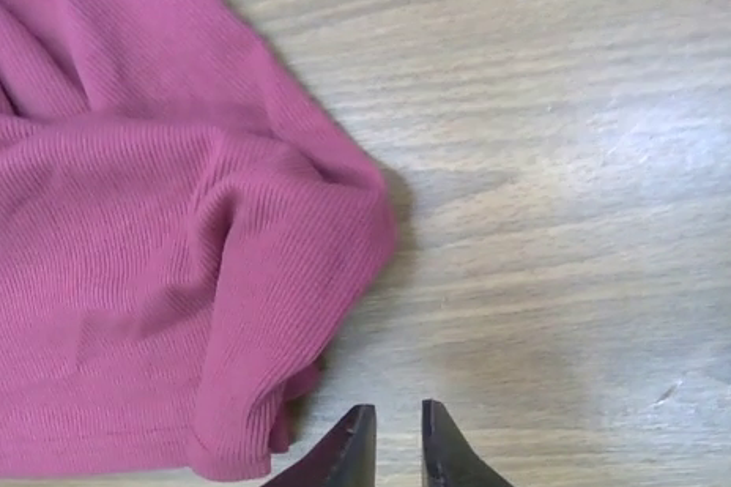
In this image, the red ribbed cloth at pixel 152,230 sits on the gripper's left.
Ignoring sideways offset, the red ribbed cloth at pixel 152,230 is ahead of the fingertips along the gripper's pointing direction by 7.7 centimeters.
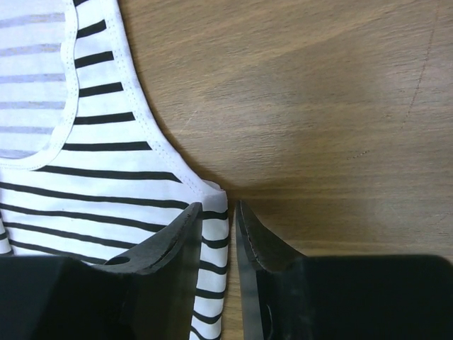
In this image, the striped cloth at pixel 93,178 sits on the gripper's left.
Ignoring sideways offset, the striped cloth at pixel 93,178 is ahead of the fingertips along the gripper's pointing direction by 3.8 centimeters.
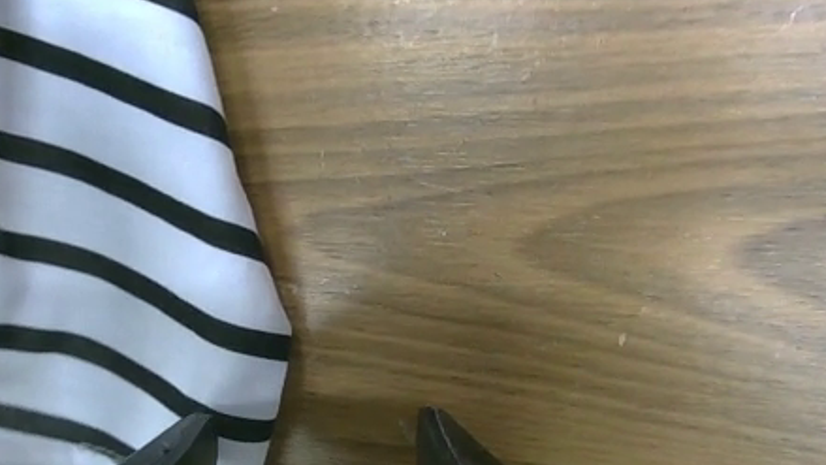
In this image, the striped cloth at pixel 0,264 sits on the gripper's left.
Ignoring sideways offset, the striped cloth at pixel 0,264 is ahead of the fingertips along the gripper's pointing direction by 3.1 centimeters.
